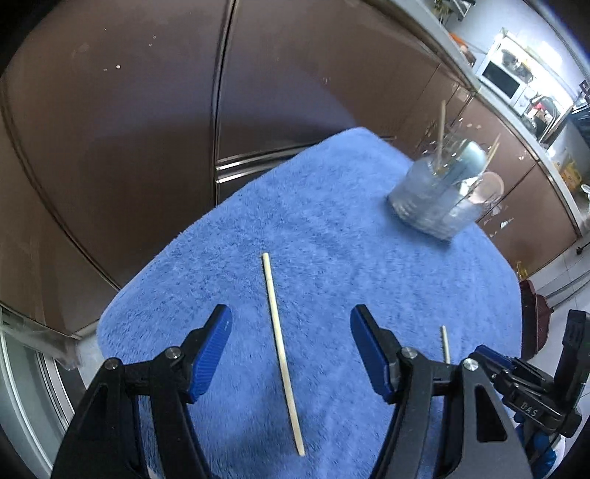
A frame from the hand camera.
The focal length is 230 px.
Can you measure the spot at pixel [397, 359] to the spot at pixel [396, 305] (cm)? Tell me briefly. Looks like 18.3 cm.
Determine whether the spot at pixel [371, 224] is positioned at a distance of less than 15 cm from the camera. no
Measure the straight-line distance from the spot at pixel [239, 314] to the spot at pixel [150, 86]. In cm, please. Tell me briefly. Looks like 25.8 cm.
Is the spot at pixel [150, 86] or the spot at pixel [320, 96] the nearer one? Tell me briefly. the spot at pixel [150, 86]
